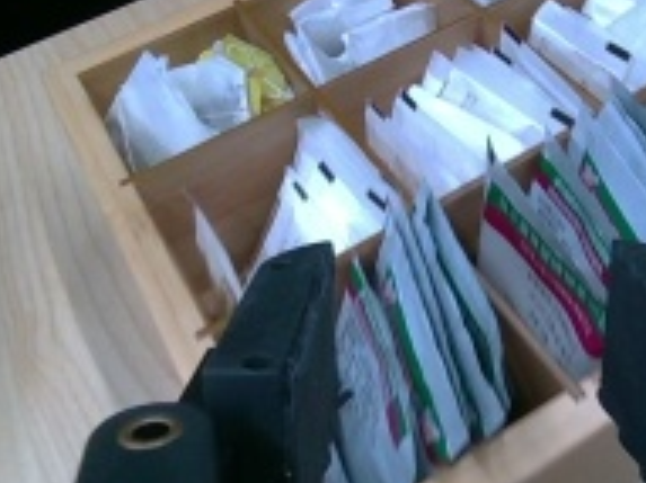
Prompt: Roughly how much farther back than the surface at <272, 403> is the surface at <356, 383>?
Response: 125 mm

Prompt: How far off is the surface at <140, 187> from whoever took this picture?
Response: 249 mm

Prompt: Ranking the surface at <272, 420> and the surface at <454, 292> by distance from the camera, which comes out farther?
Response: the surface at <454, 292>

